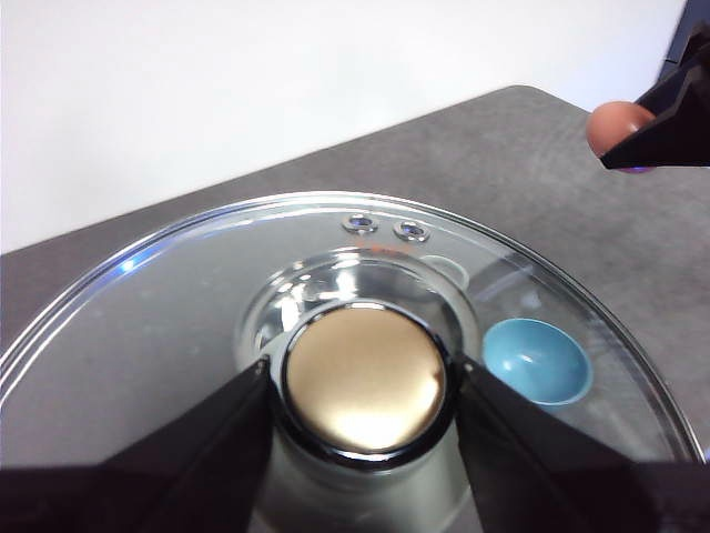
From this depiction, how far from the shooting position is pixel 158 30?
2.367 feet

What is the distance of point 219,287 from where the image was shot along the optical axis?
19.7 cm

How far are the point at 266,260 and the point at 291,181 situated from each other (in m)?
0.749

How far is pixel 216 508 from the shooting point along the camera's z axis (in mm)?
88

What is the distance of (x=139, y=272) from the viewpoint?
0.195m

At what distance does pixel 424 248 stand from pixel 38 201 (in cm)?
76.4

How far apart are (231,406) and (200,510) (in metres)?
0.021

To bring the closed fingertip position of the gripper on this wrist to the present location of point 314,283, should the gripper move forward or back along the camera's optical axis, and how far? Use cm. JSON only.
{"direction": "forward", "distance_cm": 6.6}

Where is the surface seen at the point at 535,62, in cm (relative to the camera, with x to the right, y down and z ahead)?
(41.7, -49.5, 122.6)

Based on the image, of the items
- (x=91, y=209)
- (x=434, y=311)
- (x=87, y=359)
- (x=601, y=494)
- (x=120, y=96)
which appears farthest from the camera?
(x=91, y=209)

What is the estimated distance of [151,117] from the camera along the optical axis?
0.793 m

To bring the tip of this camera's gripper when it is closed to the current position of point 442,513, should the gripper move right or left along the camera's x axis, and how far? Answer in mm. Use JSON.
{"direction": "right", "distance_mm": 20}

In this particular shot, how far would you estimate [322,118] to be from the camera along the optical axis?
981 millimetres

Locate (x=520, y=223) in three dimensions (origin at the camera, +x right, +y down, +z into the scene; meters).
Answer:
(0.256, -0.071, 0.819)

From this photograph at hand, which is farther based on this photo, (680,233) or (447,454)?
(680,233)

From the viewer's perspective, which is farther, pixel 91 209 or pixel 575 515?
pixel 91 209

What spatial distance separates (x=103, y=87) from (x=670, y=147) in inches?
28.67

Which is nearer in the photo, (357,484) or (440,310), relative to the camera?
(357,484)

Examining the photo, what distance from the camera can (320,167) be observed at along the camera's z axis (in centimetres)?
96.7

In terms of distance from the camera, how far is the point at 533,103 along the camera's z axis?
114.5 centimetres

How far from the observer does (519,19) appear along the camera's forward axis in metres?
1.110

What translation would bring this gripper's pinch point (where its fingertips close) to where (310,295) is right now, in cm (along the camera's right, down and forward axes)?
(-2.1, -1.6, 6.3)

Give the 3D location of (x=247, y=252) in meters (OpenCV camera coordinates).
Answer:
(-0.047, -0.006, 0.206)

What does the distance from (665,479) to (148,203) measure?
92.1 centimetres

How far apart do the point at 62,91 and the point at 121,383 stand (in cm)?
68.7

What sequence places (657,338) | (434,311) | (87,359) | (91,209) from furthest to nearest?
(91,209)
(657,338)
(434,311)
(87,359)

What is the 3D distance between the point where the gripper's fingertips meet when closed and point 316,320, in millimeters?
22
